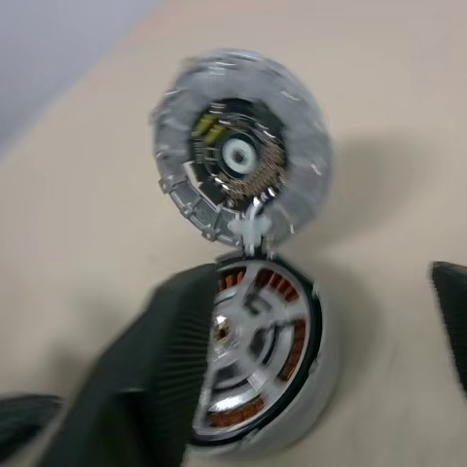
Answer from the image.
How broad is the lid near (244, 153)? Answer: About 8.7 centimeters, judging by the image.
